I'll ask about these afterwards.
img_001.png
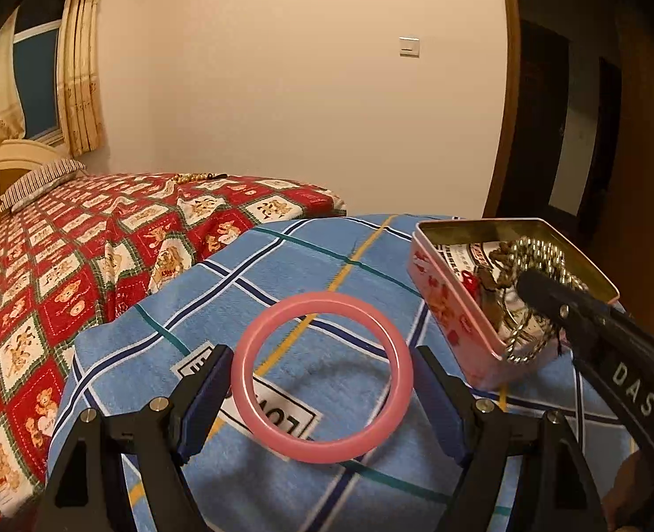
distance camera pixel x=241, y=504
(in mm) Approximately 91 mm
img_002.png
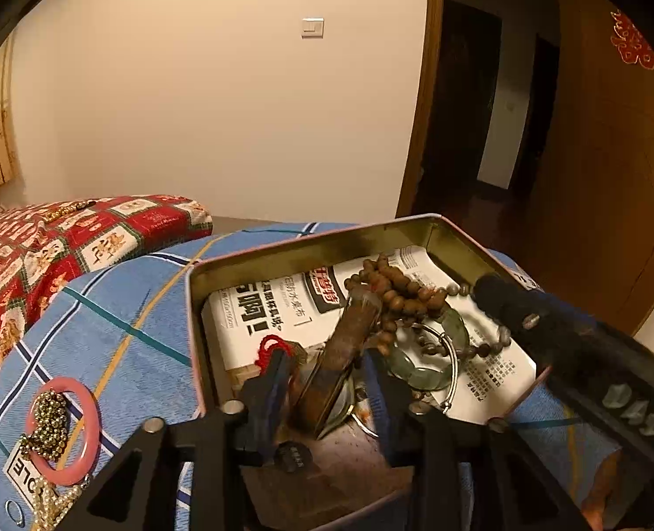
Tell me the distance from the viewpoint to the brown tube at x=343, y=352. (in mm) Approximately 121 mm
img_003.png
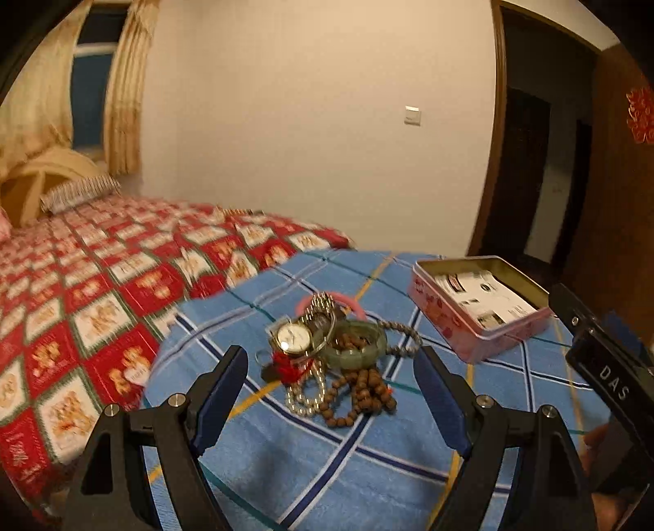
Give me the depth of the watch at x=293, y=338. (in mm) Approximately 224 mm
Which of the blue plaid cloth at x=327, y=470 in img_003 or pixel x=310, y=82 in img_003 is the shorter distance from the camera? The blue plaid cloth at x=327, y=470 in img_003
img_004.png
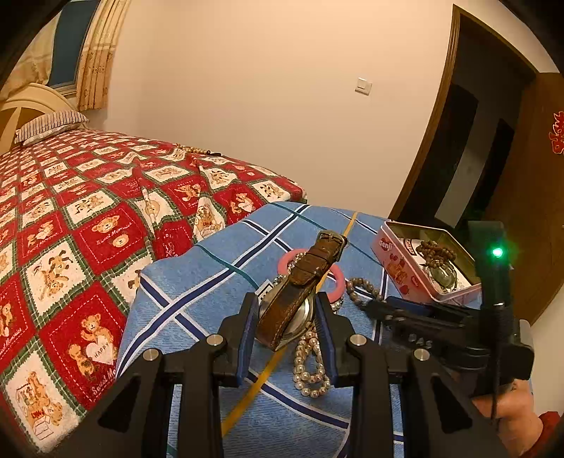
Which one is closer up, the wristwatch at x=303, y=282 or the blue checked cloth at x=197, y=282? The wristwatch
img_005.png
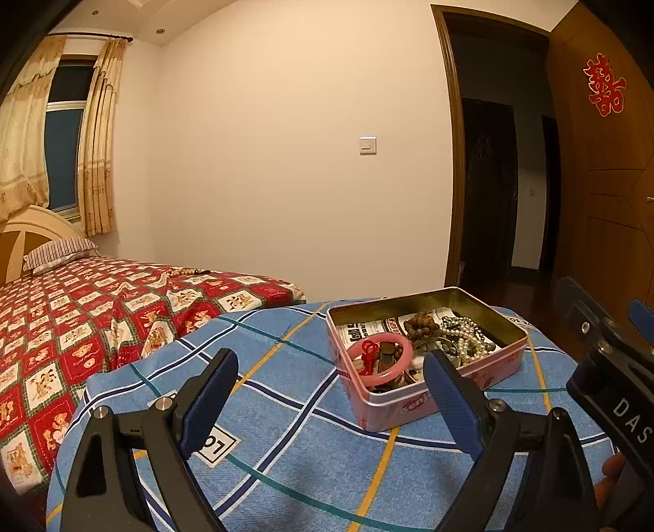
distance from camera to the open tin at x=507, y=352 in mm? Approximately 198 mm
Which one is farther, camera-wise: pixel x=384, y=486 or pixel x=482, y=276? Pixel x=482, y=276
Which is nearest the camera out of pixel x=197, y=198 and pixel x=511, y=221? Pixel x=197, y=198
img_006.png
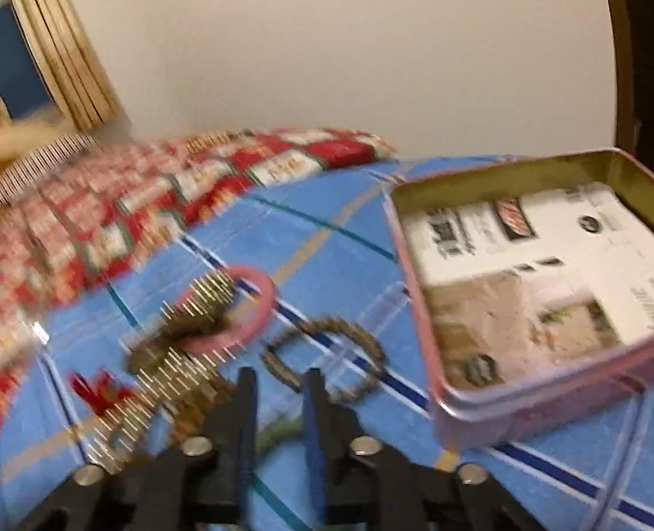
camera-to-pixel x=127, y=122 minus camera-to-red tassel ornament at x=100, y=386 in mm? Approximately 1740 mm
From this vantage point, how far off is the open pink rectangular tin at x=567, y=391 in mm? Approximately 101 mm
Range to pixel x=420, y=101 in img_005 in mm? Approximately 988 mm
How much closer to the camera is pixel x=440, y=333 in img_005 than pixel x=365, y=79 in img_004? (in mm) 679 mm
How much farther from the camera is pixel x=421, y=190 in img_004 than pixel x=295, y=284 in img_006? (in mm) 2235 mm
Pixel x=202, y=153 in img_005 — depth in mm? Approximately 1457 mm
